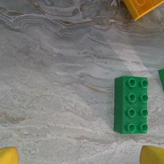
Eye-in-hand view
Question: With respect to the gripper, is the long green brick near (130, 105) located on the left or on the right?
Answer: right

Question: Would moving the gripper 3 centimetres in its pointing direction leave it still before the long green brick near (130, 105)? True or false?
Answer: true

